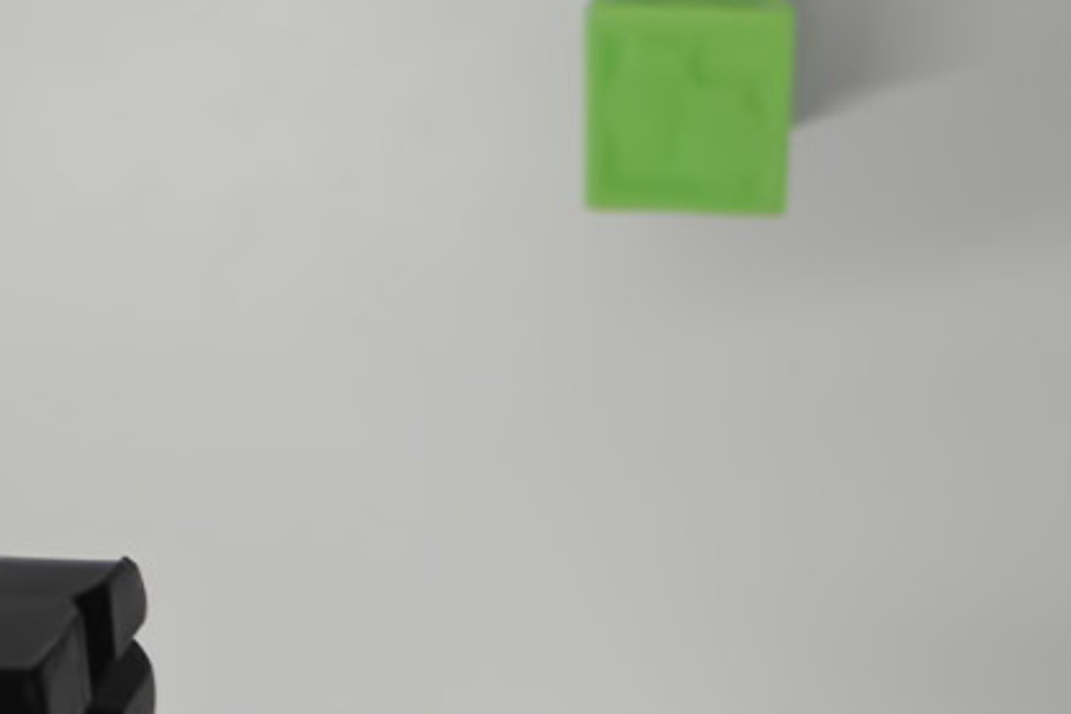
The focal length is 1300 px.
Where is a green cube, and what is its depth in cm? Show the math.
Pixel: (689, 62)
Edge pixels: (589, 100), (792, 100)
Apparent span = 792 - 589 = 203 px
Real span ≈ 5.3 cm
Distance from the camera = focal length * real span / apparent span = 1300 * 5.3 / 203 = 33.9 cm
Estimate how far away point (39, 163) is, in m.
0.45
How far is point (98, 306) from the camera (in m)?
0.47
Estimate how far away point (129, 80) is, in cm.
44.2
